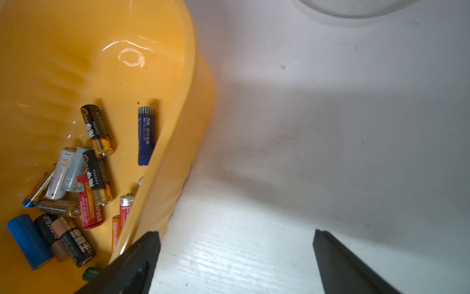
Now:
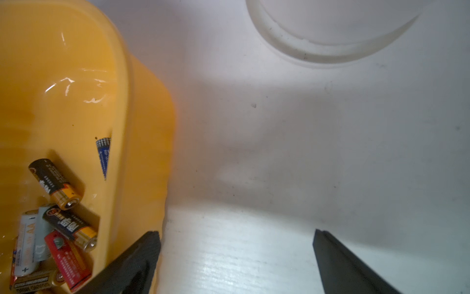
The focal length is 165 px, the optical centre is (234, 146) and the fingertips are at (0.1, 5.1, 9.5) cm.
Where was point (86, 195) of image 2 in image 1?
[117, 151]
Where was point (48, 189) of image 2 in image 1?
[92, 134]
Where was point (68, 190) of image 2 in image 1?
[106, 142]
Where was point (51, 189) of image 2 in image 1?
[94, 135]
